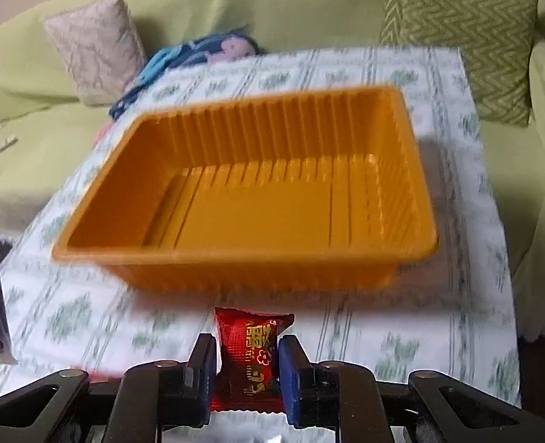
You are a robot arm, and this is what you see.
the surface at (490, 263) camera distance = 31.3 centimeters
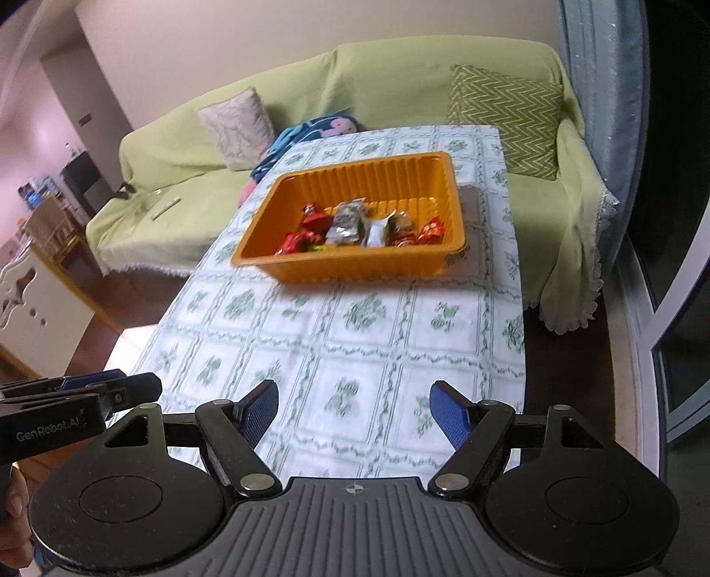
the surface at (535, 389) camera distance = 97.7 centimeters
